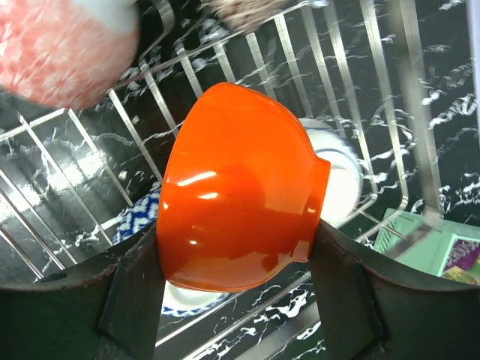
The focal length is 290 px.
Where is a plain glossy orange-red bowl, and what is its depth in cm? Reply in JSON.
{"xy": [244, 187], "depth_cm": 11.0}
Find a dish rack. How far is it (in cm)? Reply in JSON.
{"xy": [412, 70], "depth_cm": 34.6}
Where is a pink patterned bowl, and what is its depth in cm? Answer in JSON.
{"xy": [67, 49], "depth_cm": 12.8}
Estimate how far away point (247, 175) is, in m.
0.111
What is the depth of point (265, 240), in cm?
11.8
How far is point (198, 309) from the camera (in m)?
0.227
